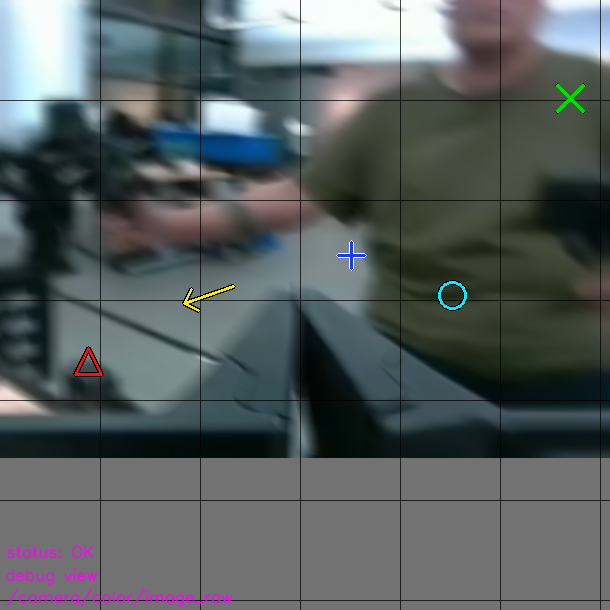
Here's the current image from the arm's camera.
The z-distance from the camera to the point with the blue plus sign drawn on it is 16 feet.
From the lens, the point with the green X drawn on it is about 2 feet away.
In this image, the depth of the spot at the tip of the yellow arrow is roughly 11 feet.
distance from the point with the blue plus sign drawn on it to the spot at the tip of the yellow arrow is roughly 7 feet
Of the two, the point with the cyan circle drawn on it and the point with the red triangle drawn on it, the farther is the point with the cyan circle drawn on it.
